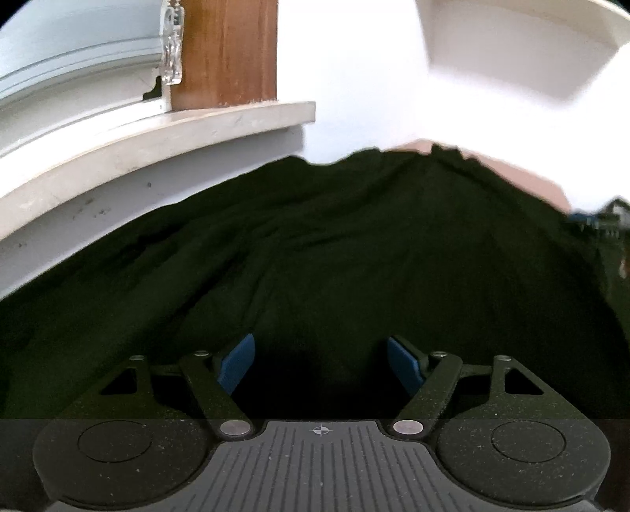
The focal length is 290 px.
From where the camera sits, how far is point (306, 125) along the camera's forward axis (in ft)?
1.19

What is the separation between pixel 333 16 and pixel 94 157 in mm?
369

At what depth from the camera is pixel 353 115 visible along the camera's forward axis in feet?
1.44

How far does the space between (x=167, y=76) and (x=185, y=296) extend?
0.750 ft

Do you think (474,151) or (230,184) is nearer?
(230,184)

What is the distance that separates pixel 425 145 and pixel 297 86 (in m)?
0.45

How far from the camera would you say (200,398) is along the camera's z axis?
0.235 ft

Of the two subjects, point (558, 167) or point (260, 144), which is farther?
point (558, 167)

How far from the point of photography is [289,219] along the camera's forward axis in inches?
9.42

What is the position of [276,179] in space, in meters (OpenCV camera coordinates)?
(-0.046, -0.094, 0.300)

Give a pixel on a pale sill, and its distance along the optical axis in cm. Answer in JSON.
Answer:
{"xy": [165, 142], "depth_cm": 18.4}

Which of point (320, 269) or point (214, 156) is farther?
point (214, 156)

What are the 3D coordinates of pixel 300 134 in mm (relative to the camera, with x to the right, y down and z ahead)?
(-25, -174, 360)

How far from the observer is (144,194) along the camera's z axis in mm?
223

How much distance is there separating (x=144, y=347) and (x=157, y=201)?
0.502ft

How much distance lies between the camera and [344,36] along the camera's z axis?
1.121 ft

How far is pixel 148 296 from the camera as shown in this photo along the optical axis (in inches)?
6.27

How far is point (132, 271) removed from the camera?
0.589 ft

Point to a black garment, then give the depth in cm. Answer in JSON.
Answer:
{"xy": [315, 252], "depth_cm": 21.6}
